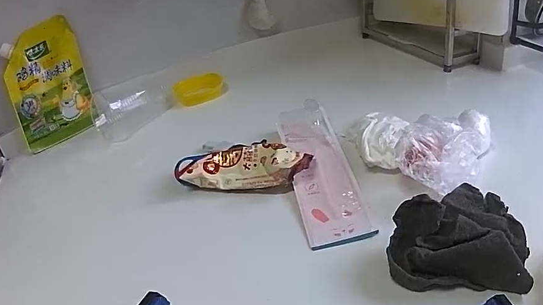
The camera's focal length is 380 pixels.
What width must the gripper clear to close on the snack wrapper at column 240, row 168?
4.3 cm
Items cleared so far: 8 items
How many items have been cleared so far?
So far, 8 items have been cleared.
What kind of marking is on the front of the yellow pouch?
Large green Chinese characters
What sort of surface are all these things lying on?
A smooth white countertop
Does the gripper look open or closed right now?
It looks open
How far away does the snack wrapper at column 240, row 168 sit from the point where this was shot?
34.3 cm
